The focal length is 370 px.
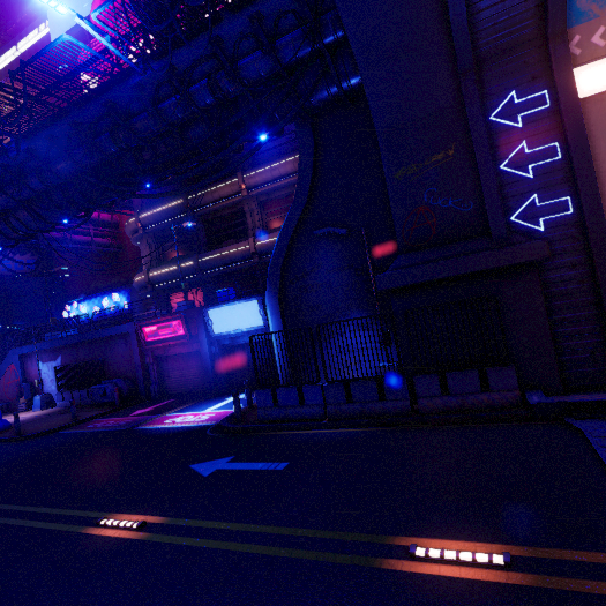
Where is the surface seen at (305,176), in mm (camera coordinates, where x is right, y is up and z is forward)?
(126, 5330, 15374)

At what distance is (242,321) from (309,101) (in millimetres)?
10846

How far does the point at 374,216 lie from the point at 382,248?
4.37ft

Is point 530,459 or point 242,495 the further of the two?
point 242,495

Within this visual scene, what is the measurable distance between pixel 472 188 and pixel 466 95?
8.22ft

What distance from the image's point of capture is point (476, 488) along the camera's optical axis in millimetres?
6063

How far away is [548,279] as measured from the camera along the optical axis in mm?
9441

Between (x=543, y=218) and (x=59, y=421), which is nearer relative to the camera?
(x=543, y=218)

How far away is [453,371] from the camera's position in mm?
9666

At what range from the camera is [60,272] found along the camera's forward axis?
157ft

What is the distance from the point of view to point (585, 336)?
30.0 ft

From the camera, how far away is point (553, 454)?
21.9 ft

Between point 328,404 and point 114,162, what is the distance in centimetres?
1348

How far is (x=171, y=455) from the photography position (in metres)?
11.1

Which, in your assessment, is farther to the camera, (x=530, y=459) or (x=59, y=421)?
(x=59, y=421)

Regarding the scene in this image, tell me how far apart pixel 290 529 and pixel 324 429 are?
15.6 feet

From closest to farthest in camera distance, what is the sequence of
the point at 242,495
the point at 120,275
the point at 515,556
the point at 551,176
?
the point at 515,556
the point at 242,495
the point at 551,176
the point at 120,275

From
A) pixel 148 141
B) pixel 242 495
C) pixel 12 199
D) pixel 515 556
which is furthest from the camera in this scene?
pixel 12 199

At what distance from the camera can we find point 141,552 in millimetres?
6237

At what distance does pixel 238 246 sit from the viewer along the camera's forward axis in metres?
25.7

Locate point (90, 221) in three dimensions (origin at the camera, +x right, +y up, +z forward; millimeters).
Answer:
(-22381, 8734, 39991)

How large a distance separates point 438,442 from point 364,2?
11.0 meters

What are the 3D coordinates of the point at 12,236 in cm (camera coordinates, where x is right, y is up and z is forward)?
(-1604, 374, 2111)
